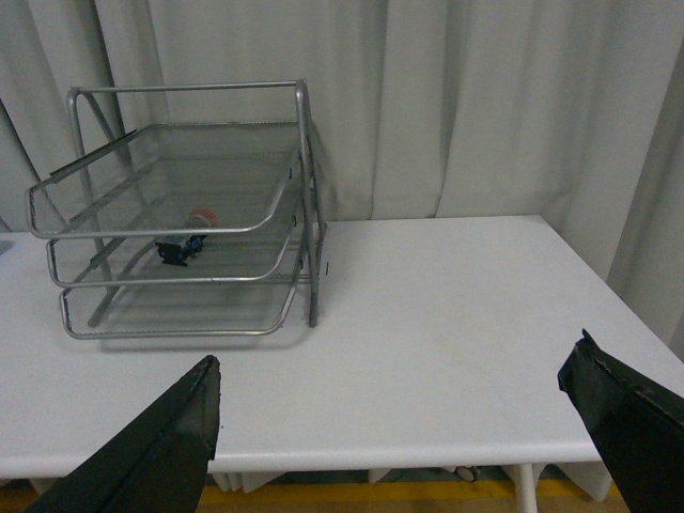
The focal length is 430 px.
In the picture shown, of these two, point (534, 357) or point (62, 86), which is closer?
point (534, 357)

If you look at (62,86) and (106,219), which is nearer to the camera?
(106,219)

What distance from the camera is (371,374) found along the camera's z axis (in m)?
0.459

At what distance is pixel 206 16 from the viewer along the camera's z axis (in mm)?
569

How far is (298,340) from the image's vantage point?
50.9 centimetres

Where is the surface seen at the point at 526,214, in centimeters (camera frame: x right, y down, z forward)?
(33.4, -8.6, 77.0)

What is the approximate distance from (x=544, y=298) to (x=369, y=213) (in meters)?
0.328

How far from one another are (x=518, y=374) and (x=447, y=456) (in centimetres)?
13.5

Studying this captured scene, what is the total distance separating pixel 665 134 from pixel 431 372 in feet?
1.786

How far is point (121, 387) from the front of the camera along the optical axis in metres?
0.453

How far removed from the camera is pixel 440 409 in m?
0.415

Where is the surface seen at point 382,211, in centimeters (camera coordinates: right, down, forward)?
(7.1, -9.1, 76.3)

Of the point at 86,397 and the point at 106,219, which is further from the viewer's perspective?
the point at 106,219

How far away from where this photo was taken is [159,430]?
0.074 metres

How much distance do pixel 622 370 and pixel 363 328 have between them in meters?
0.445

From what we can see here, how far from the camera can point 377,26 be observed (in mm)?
593

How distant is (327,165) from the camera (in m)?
0.708
